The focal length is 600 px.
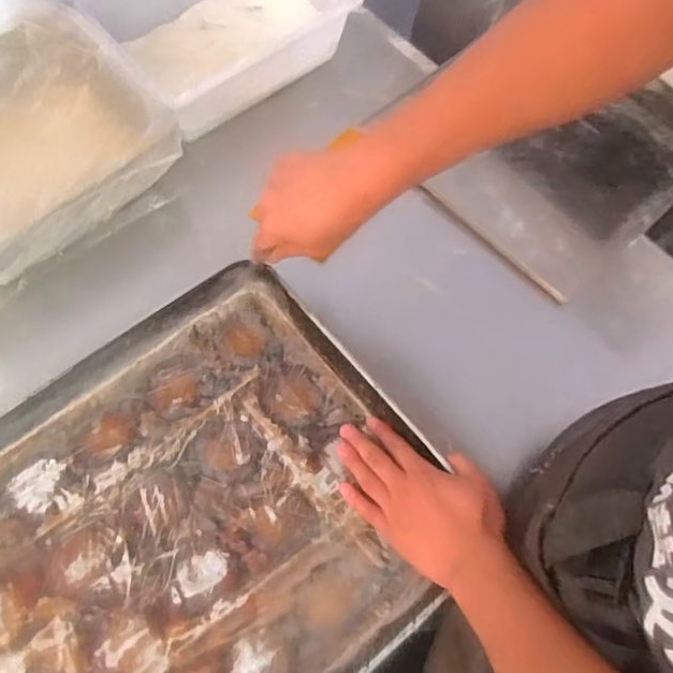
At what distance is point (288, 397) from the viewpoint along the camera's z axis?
0.663 meters

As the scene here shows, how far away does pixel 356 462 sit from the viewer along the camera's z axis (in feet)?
2.067

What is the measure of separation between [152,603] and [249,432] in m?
0.197

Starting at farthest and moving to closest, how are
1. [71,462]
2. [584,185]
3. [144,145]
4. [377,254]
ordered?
[584,185], [377,254], [144,145], [71,462]

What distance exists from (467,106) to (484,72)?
0.98 inches

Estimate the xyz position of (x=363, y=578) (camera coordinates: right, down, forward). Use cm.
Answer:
(2.5, 24.2, 59.6)

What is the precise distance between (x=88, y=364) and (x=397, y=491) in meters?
0.347

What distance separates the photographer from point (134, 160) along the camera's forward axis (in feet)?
2.184

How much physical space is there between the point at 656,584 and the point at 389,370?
43.5 centimetres

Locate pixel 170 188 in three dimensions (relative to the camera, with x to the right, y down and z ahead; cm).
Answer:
(-21.6, -19.0, 76.4)

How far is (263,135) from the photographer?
2.738 feet

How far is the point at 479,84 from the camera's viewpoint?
1.445 feet

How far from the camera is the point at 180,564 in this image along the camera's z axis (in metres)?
0.579

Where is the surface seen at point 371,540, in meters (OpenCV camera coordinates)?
(0.034, 0.208, 0.609)

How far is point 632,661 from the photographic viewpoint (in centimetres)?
38.1

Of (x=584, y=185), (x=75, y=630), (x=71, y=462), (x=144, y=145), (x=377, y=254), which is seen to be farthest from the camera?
(x=584, y=185)

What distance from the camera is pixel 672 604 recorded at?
1.098ft

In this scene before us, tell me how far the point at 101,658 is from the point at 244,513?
7.49 inches

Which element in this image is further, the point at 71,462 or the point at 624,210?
the point at 624,210

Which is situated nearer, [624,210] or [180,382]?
[180,382]

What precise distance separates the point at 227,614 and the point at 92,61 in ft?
2.084

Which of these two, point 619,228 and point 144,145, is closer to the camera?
point 144,145

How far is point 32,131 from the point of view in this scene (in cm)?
67.4
